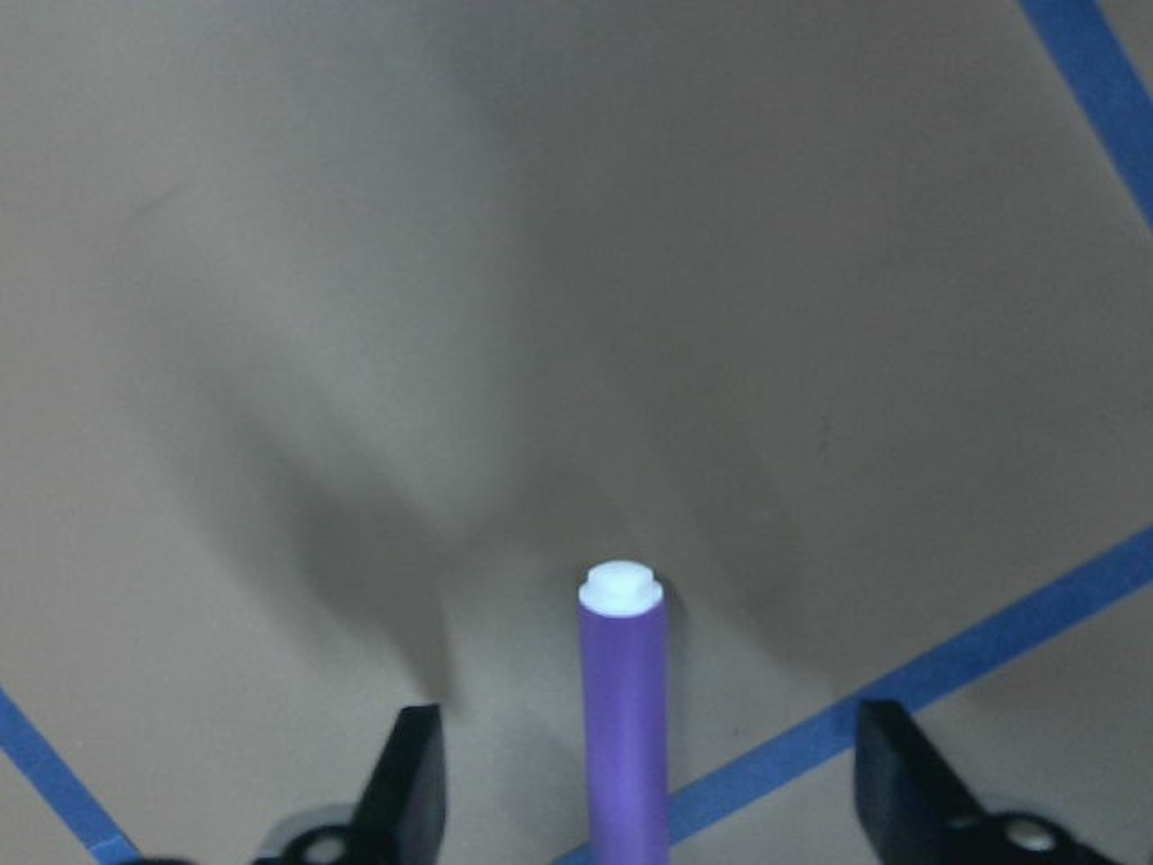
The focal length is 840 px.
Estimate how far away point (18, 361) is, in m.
0.160
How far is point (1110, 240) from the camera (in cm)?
14.3
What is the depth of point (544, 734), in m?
0.168
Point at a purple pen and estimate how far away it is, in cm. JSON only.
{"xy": [622, 599], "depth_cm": 15.0}
